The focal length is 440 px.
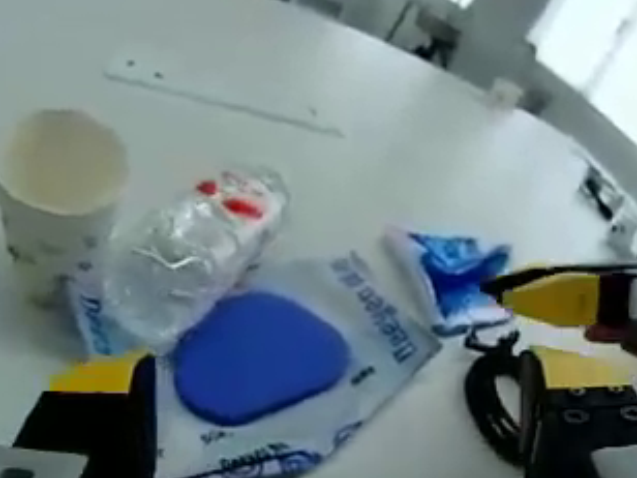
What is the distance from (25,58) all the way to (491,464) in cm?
51.5

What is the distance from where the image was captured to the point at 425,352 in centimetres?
28.2

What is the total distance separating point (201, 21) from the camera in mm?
597

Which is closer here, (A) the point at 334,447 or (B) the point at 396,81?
(A) the point at 334,447

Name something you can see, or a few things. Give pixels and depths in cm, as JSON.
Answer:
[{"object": "blue tissue pack", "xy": [443, 276], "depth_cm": 35.6}]

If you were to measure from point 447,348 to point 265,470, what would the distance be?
7.47 inches

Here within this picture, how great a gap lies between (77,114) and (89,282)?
0.276ft

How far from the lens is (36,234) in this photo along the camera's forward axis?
6.17 inches

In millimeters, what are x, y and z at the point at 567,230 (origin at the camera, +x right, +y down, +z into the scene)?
(438, -1, 689)

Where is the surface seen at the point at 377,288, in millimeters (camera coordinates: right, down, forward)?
(42, 36, 310)

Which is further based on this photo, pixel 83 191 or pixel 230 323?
pixel 230 323

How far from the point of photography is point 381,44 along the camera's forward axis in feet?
3.480

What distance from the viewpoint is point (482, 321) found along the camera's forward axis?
0.368 meters

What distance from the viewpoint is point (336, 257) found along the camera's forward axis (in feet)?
1.078

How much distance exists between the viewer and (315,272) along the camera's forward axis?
0.311 meters

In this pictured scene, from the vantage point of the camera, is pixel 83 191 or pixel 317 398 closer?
pixel 83 191

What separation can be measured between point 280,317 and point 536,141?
3.666 ft

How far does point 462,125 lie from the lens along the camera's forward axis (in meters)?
0.839
